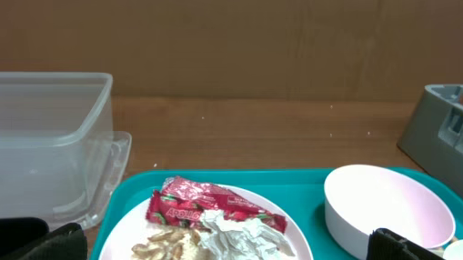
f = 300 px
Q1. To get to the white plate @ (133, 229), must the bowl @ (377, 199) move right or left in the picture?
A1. left

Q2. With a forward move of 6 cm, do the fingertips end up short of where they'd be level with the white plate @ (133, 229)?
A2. Yes.

